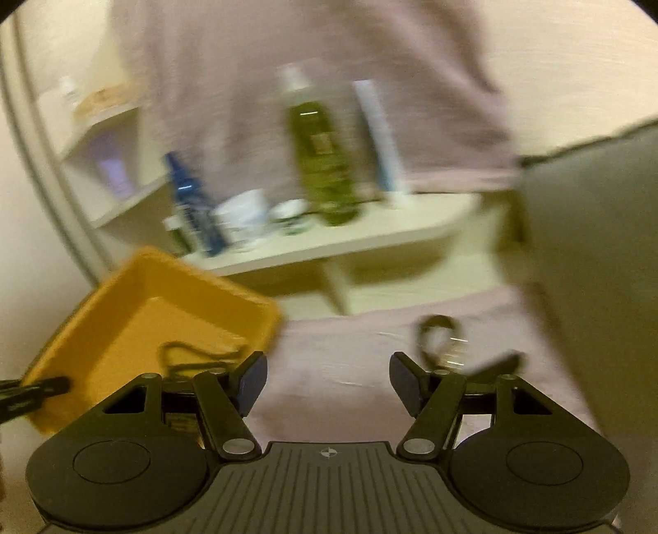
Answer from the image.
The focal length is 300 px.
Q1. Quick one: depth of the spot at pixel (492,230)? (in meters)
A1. 0.352 meters

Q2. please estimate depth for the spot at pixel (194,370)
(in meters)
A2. 0.327 meters

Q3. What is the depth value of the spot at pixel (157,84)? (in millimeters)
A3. 298 millimeters

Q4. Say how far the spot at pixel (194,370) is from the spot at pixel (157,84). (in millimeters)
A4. 372 millimeters

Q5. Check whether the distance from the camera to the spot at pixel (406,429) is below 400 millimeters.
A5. yes

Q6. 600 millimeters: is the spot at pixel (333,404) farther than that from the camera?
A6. no

